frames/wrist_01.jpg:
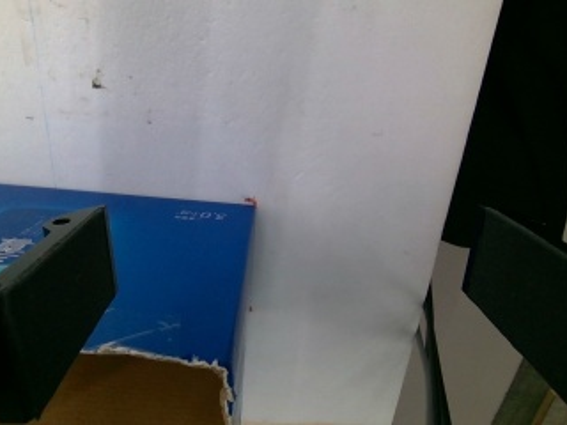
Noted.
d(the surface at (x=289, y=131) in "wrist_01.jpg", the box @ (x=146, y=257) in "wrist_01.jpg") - 13 cm.
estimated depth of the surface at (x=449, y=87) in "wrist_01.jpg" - 26 cm.
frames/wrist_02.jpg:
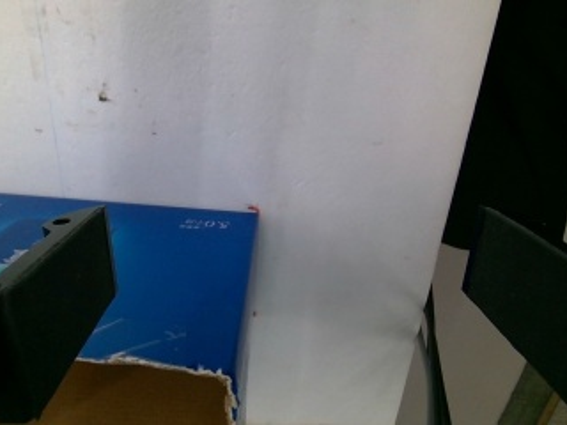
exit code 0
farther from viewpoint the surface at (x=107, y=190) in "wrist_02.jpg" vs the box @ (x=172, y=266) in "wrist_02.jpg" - The surface at (x=107, y=190) in "wrist_02.jpg".
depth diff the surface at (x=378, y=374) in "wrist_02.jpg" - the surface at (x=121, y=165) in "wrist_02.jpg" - 7 cm.
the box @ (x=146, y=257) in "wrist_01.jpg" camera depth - 20 cm.
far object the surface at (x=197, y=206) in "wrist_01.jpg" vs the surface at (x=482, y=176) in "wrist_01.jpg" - The surface at (x=482, y=176) in "wrist_01.jpg".
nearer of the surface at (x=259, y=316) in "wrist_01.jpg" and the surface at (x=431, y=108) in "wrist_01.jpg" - The surface at (x=431, y=108) in "wrist_01.jpg".
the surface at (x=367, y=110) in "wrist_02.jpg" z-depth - 27 cm.
